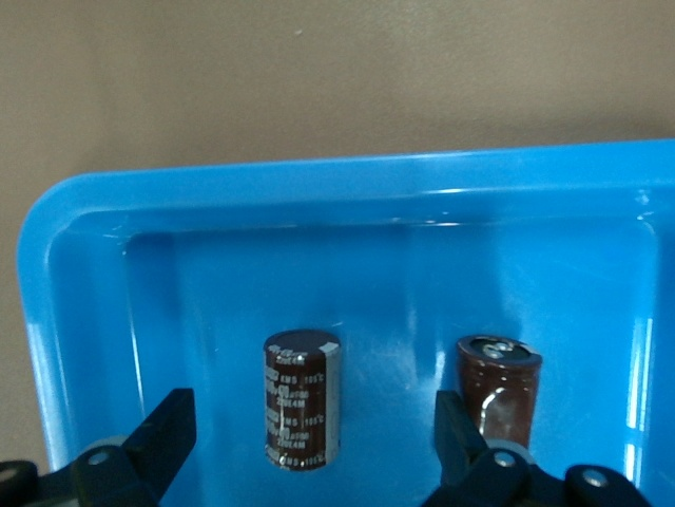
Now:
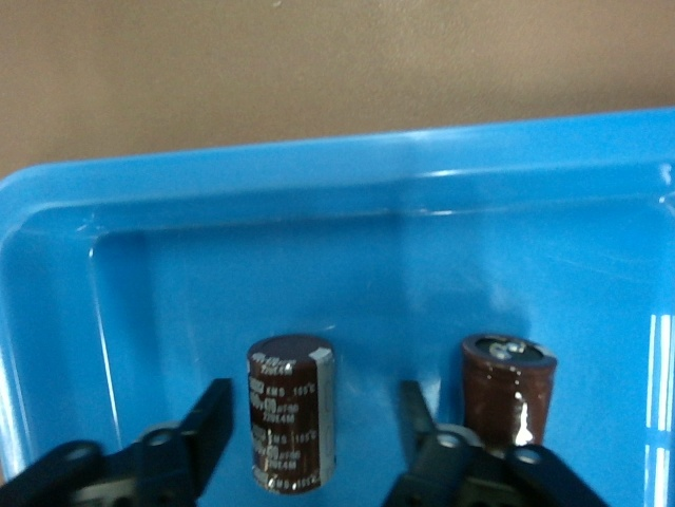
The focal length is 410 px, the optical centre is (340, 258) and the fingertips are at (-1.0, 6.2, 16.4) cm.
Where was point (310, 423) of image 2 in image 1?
[318, 408]
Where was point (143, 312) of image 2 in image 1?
[170, 305]
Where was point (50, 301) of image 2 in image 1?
[88, 293]
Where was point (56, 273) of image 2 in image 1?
[94, 267]
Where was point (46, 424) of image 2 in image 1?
[83, 399]
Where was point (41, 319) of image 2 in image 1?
[81, 309]
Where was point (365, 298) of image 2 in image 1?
[372, 298]
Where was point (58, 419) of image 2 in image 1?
[94, 396]
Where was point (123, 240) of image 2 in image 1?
[153, 239]
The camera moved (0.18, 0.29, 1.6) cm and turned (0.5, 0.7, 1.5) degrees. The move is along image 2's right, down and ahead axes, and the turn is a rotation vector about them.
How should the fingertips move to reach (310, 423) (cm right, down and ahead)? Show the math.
Match in image 1: (318, 408)
Lens distortion: small
Without the rotation = (318, 408) rotated by (-0.5, -0.7, -1.5) degrees = (317, 413)
Parallax in y = 413 - 423 = -10 px
Pixels from centre = 413 - 258 = 155 px
Depth = (focal length * move down - pixels from centre * move ahead) / parallax = (410 * 0.29 - 155 * 1.6) / (-10) = (118.9 - 248) / (-10) = -129.1 / (-10) = 12.9 cm
Right of the camera = (x - centre x) * depth / focal length = (310 - 340) * 12.9 / 410 = -0.9 cm
Down from the camera = (y - centre y) * depth / focal length = (423 - 258) * 12.9 / 410 = 5.2 cm
From the fingertips = (right, down, depth) - fingertips = (-0.9, 5.2, 12.9) - (-1.0, 6.2, 16.4) = (0.1, -1.0, -3.5) cm
Between the fingers? maybe
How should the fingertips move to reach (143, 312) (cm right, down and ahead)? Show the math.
Match in image 1: (170, 305)
Lens distortion: small
Without the rotation = (170, 305) rotated by (-0.5, -0.7, -1.5) degrees = (165, 313)
Parallax in x = 165 - 143 = 22 px
Pixels from centre = 165 - 340 = -175 px
Depth = (focal length * move right - pixels from centre * move ahead) / parallax = (410 * 0.18 - (-175) * 1.6) / 22 = (73.8 - (-280)) / 22 = 353.8 / 22 = 16.1 cm
Right of the camera = (x - centre x) * depth / focal length = (143 - 340) * 16.1 / 410 = -7.7 cm
Down from the camera = (y - centre y) * depth / focal length = (312 - 258) * 16.1 / 410 = 2.1 cm
From the fingertips = (right, down, depth) - fingertips = (-7.7, 2.1, 16.1) - (-1.0, 6.2, 16.4) = (-6.7, -4.1, -0.3) cm
Between the fingers? no
